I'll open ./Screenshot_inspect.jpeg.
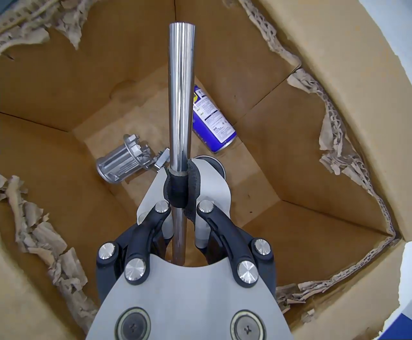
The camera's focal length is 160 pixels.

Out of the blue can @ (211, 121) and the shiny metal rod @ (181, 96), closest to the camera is the shiny metal rod.
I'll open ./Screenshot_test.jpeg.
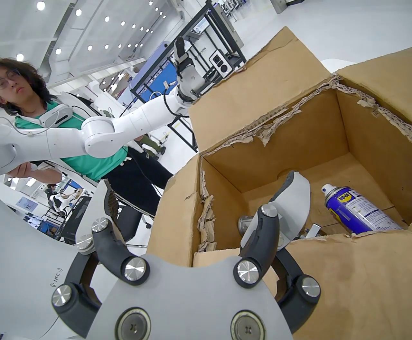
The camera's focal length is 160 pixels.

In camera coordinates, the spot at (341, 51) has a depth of 52.4 inches.
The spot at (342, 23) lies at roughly 60.6 inches from the camera.
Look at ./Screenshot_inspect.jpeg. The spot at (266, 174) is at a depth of 9.5 inches.
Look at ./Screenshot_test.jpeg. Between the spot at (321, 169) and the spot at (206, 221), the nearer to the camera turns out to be the spot at (206, 221).
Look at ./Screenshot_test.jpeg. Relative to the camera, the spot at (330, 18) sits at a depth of 68.8 inches.
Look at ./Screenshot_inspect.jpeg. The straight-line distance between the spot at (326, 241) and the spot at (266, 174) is 4.8 inches.
